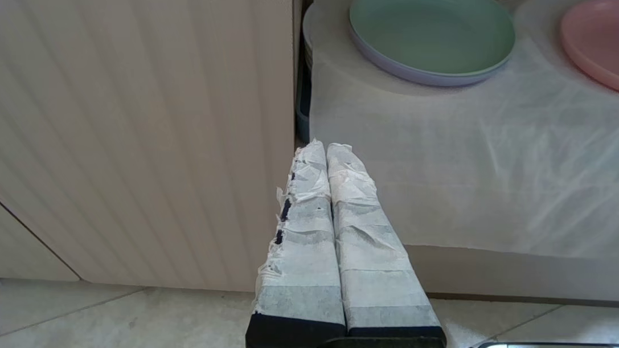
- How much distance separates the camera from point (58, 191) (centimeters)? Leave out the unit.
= 44.0
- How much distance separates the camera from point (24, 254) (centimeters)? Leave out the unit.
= 58.3
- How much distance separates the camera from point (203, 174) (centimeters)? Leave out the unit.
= 40.8
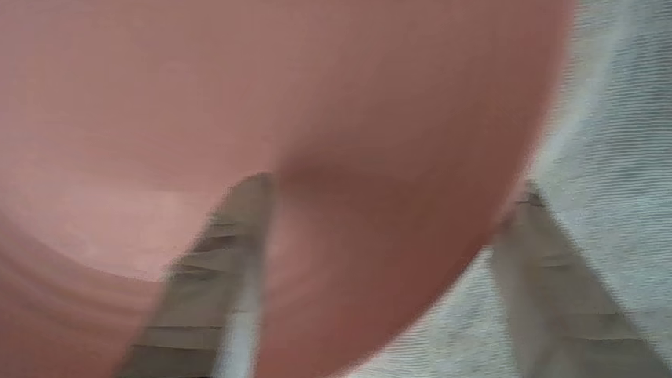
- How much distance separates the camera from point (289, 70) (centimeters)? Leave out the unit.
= 13.0
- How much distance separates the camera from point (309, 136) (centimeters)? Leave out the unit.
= 13.4
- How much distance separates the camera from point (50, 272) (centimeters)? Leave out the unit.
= 14.5
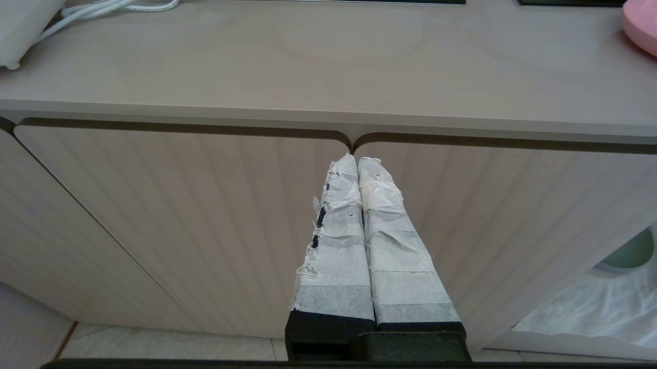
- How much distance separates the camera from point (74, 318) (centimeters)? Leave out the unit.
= 104.8
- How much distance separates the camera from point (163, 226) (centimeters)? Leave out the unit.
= 53.3
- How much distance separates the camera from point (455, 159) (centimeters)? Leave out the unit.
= 37.1
